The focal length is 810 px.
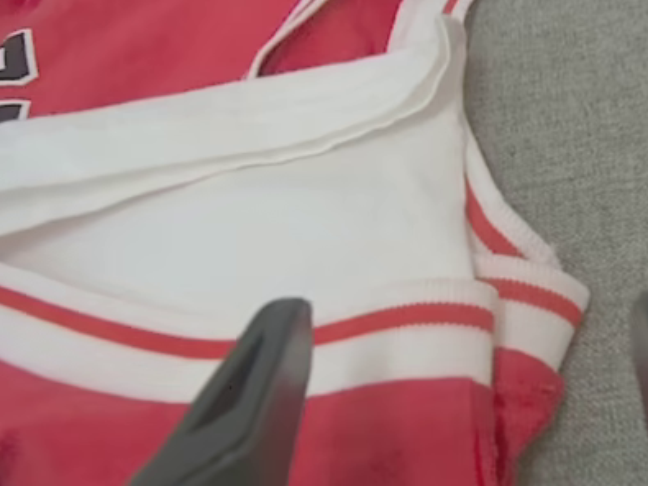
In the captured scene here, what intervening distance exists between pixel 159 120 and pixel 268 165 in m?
0.03

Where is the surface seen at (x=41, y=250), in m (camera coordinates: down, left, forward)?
(0.002, 0.059, 0.190)

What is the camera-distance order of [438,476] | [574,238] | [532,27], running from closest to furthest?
[438,476], [574,238], [532,27]

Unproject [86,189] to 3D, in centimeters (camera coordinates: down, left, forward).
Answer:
(-1.1, 4.9, 18.7)

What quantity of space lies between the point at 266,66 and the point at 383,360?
0.388 feet

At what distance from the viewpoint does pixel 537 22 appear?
0.20 meters

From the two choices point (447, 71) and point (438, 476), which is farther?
point (447, 71)

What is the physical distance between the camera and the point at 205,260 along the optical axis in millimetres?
171

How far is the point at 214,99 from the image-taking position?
190mm

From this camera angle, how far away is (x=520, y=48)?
193mm

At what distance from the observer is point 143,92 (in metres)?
0.24

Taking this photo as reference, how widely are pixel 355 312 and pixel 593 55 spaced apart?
0.291 ft

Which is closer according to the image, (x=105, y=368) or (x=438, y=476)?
(x=438, y=476)

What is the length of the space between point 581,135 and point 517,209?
2.3 centimetres

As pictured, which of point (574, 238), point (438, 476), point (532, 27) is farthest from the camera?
point (532, 27)

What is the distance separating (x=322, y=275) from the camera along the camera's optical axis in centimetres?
15.5

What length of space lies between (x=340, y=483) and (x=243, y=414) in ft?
0.12

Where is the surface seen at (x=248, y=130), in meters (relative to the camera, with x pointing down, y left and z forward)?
(-0.024, 0.015, 0.182)

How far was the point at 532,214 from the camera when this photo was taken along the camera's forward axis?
158 millimetres

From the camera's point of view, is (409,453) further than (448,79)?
No

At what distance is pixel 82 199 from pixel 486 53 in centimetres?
9.8

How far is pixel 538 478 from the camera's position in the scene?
123 millimetres

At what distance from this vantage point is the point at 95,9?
27.8cm
